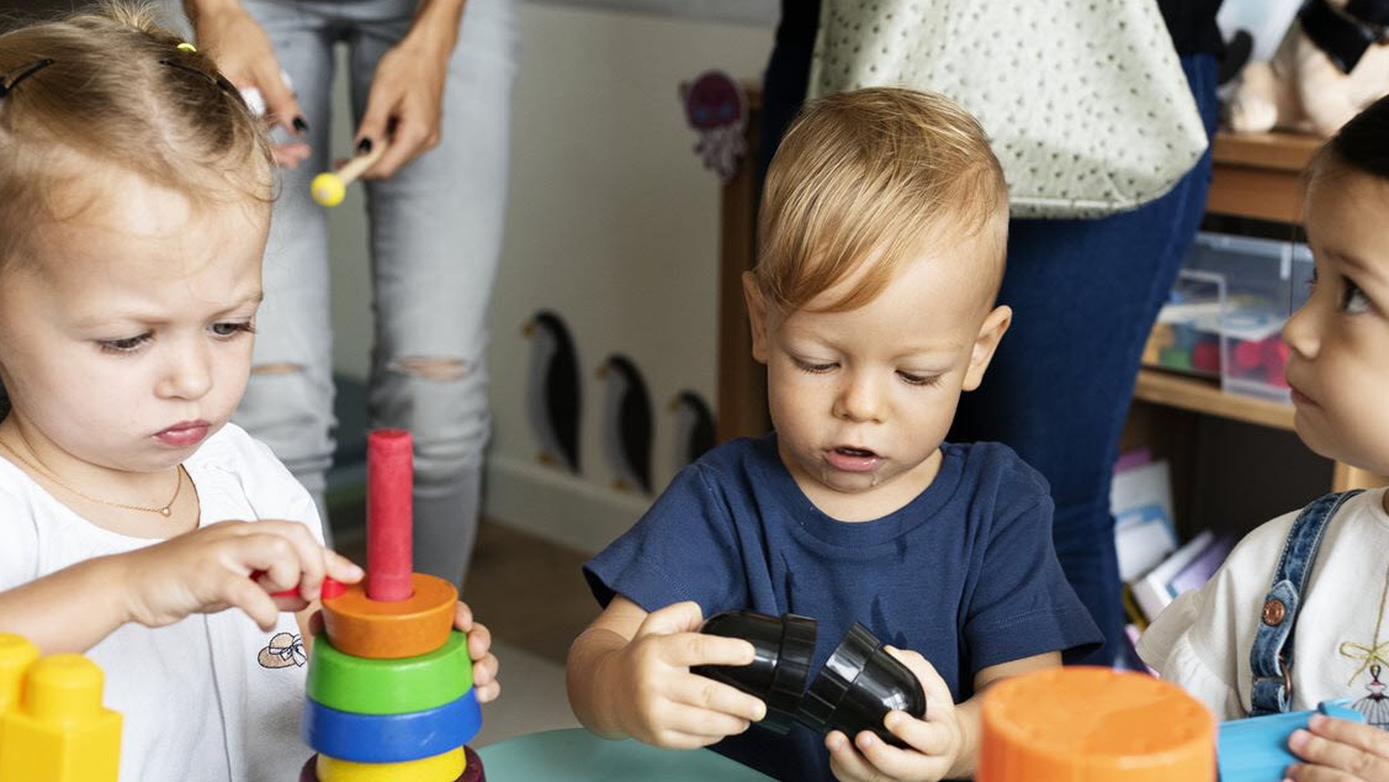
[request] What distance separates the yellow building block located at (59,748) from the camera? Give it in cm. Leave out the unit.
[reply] 108
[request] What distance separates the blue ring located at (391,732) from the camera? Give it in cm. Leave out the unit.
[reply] 121
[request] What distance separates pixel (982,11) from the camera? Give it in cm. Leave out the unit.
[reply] 189
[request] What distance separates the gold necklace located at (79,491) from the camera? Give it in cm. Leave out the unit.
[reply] 146
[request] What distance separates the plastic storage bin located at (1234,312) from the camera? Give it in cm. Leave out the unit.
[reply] 245
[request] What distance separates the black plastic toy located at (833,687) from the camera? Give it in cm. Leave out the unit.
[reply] 127
